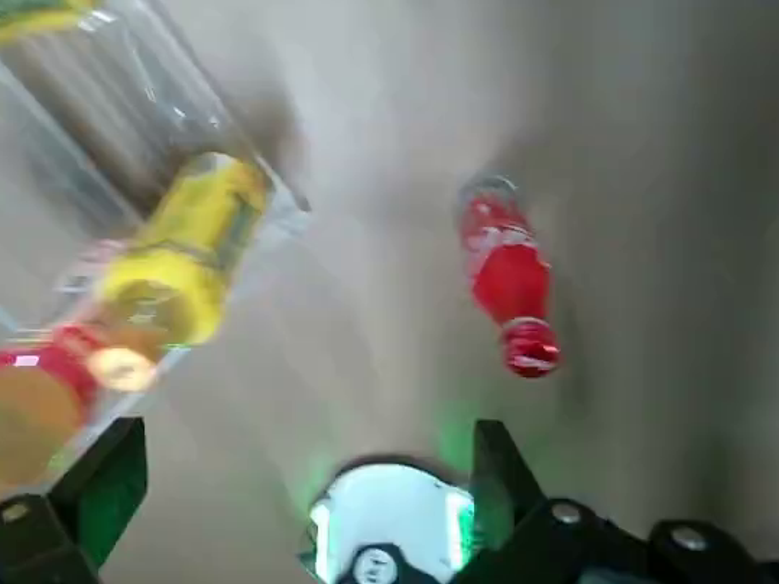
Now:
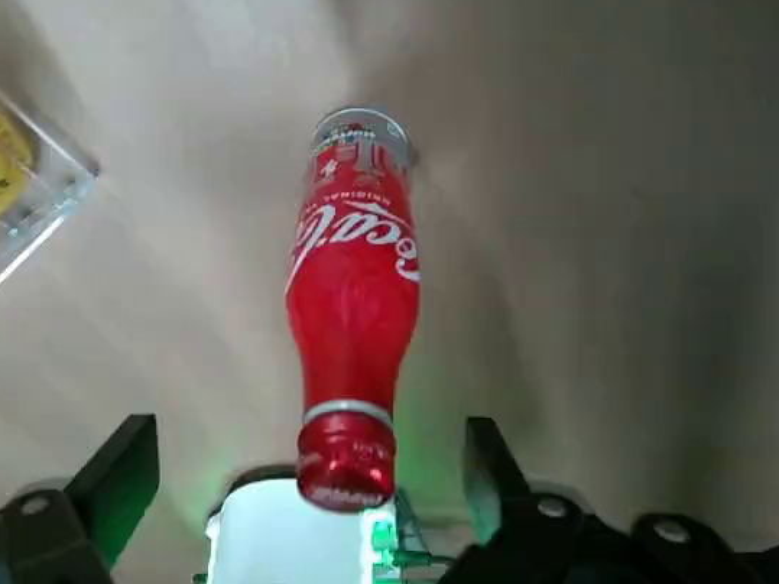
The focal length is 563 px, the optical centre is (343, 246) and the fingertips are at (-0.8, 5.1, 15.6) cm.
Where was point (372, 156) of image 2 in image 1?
[508, 203]
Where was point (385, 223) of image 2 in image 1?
[527, 237]
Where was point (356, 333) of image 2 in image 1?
[523, 288]
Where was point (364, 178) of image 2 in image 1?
[509, 213]
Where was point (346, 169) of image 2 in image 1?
[496, 208]
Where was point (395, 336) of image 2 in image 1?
[542, 292]
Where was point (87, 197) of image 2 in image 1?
[300, 228]
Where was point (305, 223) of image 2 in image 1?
[478, 236]
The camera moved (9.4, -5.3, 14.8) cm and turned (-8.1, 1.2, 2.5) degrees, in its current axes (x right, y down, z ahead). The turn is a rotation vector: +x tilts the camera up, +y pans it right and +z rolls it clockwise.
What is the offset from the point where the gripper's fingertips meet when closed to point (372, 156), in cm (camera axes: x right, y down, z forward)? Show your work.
In image 1: (508, 203)
Lens distortion: small
With the camera's turn undone = (508, 203) rotated by (8.1, -1.2, -2.5) degrees = (495, 115)
Parallax in x = 495 - 372 = 123 px
Pixels from centre = 495 - 343 = 152 px
Depth = (focal length * move right - pixels from centre * move ahead) / parallax = (563 * 9.4 - 152 * 14.8) / 123 = (5292.2 - 2249.6) / 123 = 3042.6 / 123 = 24.7 cm
Right of the camera = (x - centre x) * depth / focal length = (372 - 343) * 24.7 / 563 = 1.3 cm
Down from the camera = (y - centre y) * depth / focal length = (156 - 246) * 24.7 / 563 = -3.9 cm
Offset = (right, down, depth) - fingertips = (1.3, -3.9, 24.7) - (-0.8, 5.1, 15.6) = (2.1, -9.0, 9.1) cm
Between the fingers? no
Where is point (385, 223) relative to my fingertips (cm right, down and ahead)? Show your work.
In image 1: (527, 237)
Lens distortion: small
With the camera's turn undone = (527, 237) rotated by (8.1, -1.2, -2.5) degrees = (514, 149)
Parallax in x = 514 - 385 = 129 px
Pixels from centre = 514 - 343 = 171 px
Depth = (focal length * move right - pixels from centre * move ahead) / parallax = (563 * 9.4 - 171 * 14.8) / 129 = (5292.2 - 2530.8) / 129 = 2761.4 / 129 = 21.4 cm
Right of the camera = (x - centre x) * depth / focal length = (385 - 343) * 21.4 / 563 = 1.6 cm
Down from the camera = (y - centre y) * depth / focal length = (223 - 246) * 21.4 / 563 = -0.9 cm
Offset = (right, down, depth) - fingertips = (1.6, -0.9, 21.4) - (-0.8, 5.1, 15.6) = (2.4, -6.0, 5.8) cm
Between the fingers? no
